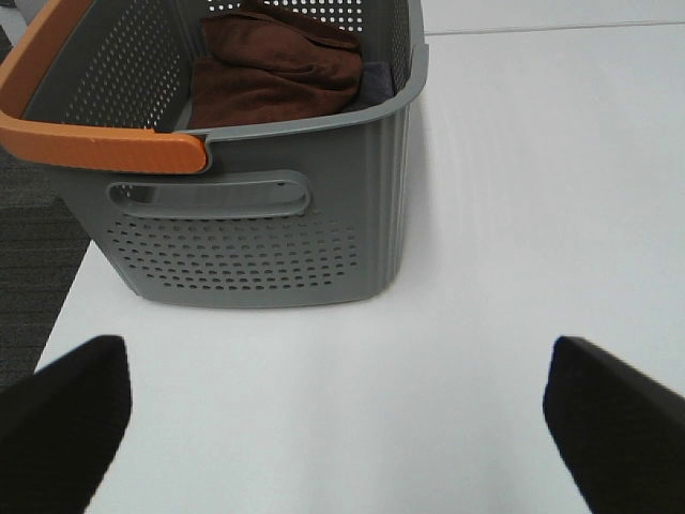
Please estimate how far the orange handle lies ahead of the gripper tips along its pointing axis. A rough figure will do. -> About 182 mm.
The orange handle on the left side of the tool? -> Yes.
